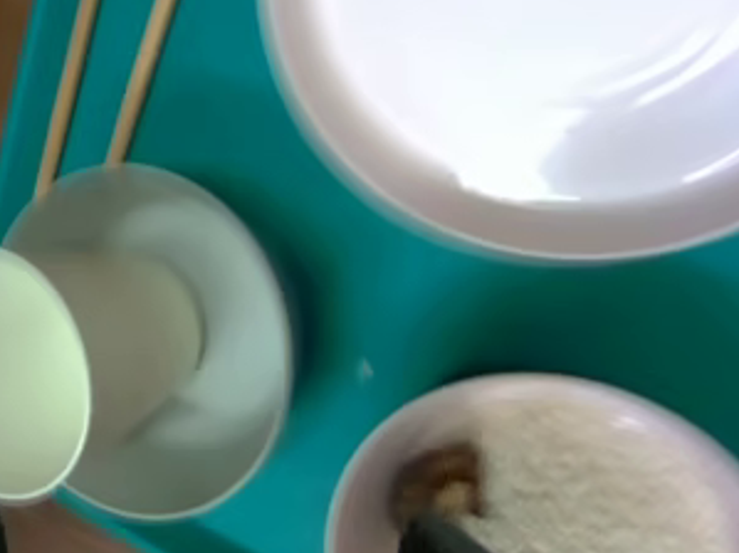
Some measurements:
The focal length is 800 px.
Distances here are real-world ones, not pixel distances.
how far between point [633, 139] and point [653, 536] roughly 11.7 cm
How far back from the lens is point [376, 524]? roughly 26.0 cm
i need the depth for point [334, 470] roughly 29.5 cm
From this vantage point, how far off is point [653, 536]? roughly 25.8 cm
